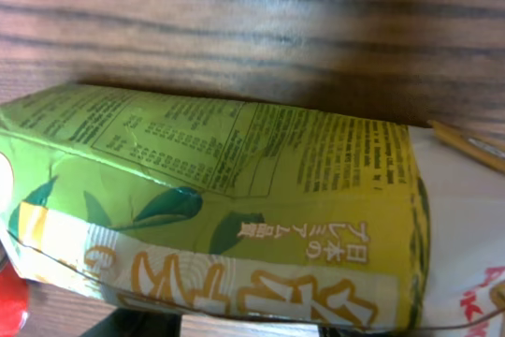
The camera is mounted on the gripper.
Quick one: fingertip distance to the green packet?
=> 4.2 centimetres
